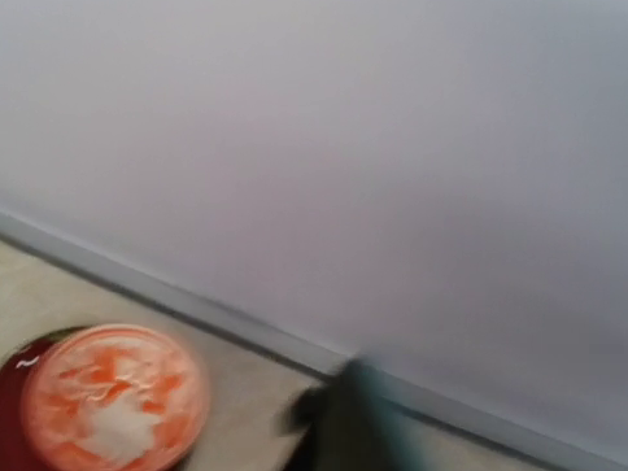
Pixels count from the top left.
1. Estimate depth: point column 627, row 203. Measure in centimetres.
I'd estimate 34.0 cm.
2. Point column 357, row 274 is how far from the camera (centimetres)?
Maybe 46.2 cm.
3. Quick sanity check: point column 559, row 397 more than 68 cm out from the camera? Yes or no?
No
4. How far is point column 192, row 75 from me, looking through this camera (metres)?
It's roughly 0.393 m from the lens.
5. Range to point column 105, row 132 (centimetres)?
Roughly 45.8 cm.
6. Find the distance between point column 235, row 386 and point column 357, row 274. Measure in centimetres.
Close to 12.9 cm.
